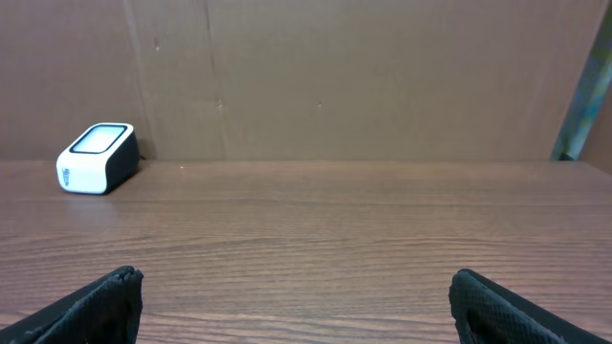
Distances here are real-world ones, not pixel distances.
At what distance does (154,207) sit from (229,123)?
218 mm

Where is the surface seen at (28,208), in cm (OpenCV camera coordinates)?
(-43.2, 6.0, 48.2)

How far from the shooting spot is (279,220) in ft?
1.47

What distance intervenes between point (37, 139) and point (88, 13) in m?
0.30

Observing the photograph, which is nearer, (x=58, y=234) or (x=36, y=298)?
(x=36, y=298)

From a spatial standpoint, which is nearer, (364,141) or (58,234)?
(58,234)

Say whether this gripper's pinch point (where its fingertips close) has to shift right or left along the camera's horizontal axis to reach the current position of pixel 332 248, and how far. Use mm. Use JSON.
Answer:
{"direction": "right", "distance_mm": 37}

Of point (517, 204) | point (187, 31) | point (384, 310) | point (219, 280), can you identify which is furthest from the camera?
point (187, 31)

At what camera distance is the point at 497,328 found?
7.4 cm

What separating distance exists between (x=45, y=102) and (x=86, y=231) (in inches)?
14.10

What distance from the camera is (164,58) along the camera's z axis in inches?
22.12

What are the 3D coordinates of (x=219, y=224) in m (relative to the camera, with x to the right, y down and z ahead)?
(-0.119, 0.076, 0.439)

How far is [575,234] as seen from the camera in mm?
409

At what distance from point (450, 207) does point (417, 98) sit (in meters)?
0.22

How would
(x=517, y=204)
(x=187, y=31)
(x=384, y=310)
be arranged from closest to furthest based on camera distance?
(x=384, y=310)
(x=517, y=204)
(x=187, y=31)

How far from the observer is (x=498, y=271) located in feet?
1.14

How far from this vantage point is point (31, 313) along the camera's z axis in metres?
0.30

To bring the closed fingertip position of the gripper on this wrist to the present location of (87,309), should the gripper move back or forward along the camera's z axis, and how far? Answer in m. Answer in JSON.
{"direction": "back", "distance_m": 0.025}

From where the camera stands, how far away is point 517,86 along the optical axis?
56.9 cm

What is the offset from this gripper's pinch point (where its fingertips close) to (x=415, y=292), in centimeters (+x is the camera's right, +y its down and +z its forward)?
(11.8, 9.4, 22.9)

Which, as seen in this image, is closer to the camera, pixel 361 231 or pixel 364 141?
pixel 361 231

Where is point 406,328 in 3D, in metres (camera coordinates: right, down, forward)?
(0.096, 0.146, 0.285)

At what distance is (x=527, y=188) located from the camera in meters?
0.52

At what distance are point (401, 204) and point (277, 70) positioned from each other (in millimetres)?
320

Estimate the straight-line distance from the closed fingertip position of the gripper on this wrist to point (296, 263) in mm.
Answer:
282

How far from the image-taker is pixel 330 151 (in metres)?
0.63

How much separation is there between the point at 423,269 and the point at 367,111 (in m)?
0.33
